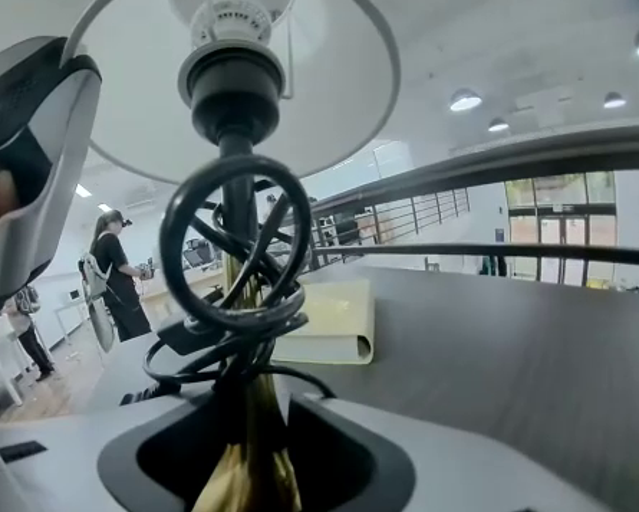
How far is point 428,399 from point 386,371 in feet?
0.205

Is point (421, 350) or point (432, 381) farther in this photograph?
point (421, 350)

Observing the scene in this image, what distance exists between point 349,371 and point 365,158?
5.373m

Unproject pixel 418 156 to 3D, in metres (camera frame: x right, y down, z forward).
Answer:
(2.172, -2.115, 4.476)

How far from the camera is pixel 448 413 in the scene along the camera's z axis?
169 mm

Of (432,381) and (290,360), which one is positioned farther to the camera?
(290,360)

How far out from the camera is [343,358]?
27.2 cm

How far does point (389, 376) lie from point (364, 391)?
1.53 inches

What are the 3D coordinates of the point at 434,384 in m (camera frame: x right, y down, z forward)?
(0.132, 0.134, 0.210)

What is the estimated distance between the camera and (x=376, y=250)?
0.832m

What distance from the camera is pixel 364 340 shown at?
269 millimetres

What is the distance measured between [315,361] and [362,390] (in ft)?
0.280

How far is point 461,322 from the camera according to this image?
1.023 ft

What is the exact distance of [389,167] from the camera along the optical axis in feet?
15.019

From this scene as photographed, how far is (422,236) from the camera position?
4.142m

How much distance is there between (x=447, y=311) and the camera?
1.167ft
